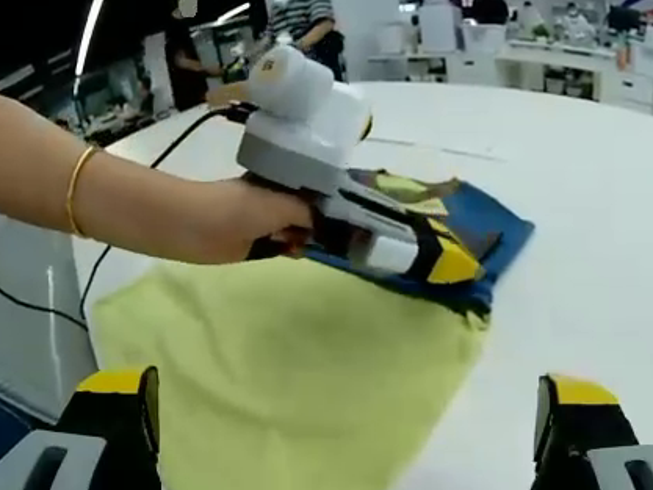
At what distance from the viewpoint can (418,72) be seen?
2833 millimetres

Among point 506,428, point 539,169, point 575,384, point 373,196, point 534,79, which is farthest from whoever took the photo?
point 534,79

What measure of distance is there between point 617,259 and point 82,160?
451mm

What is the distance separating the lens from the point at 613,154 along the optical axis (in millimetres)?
405

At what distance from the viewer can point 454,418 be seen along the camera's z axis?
0.17m

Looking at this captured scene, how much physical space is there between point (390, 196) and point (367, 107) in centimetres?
24.2

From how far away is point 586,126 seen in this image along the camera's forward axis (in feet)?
1.72

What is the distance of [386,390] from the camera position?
0.669 feet

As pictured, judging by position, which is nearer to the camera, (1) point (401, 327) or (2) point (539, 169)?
(1) point (401, 327)

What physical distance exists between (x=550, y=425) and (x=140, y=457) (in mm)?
108

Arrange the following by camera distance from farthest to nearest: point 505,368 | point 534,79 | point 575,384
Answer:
point 534,79 > point 505,368 > point 575,384

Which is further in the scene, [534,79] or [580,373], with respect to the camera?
[534,79]

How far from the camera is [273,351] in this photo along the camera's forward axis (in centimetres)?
25.0

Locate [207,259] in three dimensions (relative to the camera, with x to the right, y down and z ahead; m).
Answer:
(-0.072, 0.009, 0.192)

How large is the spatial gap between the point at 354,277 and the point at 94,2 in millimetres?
4912

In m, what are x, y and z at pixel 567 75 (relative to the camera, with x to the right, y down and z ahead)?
(3.522, -2.410, 3.422)

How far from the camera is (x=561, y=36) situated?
3.76 metres

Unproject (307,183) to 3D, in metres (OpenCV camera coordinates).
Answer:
(-0.010, -0.033, 0.176)

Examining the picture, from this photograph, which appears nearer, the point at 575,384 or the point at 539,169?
the point at 575,384

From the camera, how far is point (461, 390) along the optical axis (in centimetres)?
19.0

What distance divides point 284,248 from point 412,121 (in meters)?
0.58

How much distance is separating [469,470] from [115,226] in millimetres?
252

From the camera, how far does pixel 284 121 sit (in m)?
0.17
